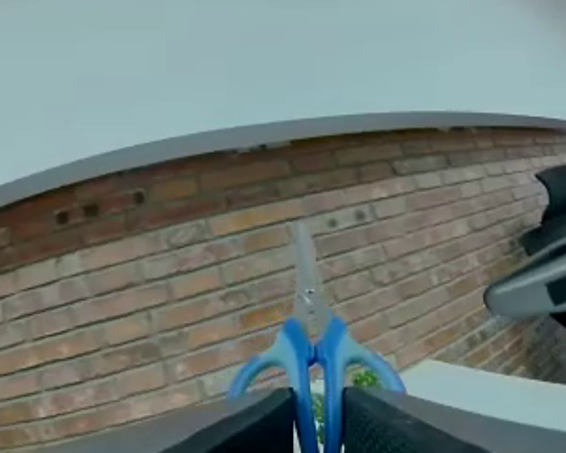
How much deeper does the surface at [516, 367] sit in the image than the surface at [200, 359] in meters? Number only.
0.161
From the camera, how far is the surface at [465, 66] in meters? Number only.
0.820
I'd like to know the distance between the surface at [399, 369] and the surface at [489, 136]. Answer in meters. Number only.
1.017
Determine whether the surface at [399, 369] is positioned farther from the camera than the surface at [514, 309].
yes
